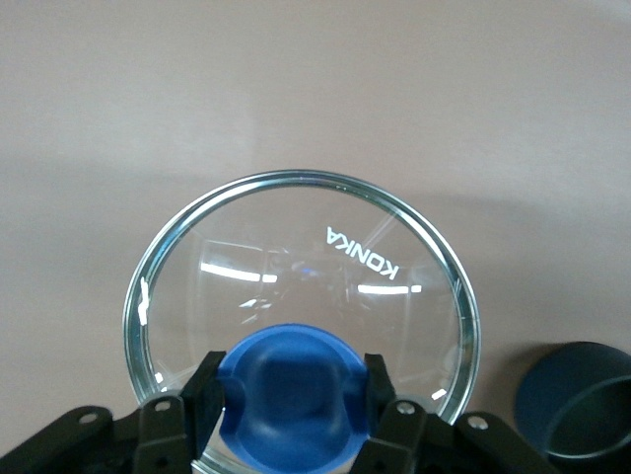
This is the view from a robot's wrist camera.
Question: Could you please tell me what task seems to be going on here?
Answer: The gripper seems to be grasping or handling a round, clear lid by the part at its centre.

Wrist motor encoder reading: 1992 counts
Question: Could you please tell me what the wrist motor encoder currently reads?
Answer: 1992 counts

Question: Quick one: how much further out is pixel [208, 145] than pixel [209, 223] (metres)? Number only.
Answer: 0.058

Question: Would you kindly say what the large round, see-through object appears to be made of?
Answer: It appears to be made of clear glass.

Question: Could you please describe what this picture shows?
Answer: A black two-fingered gripper is positioned around a blue knob-like piece in front of a round transparent lid marked KONKA, with a dark cup-like object to the right on a pale surface.

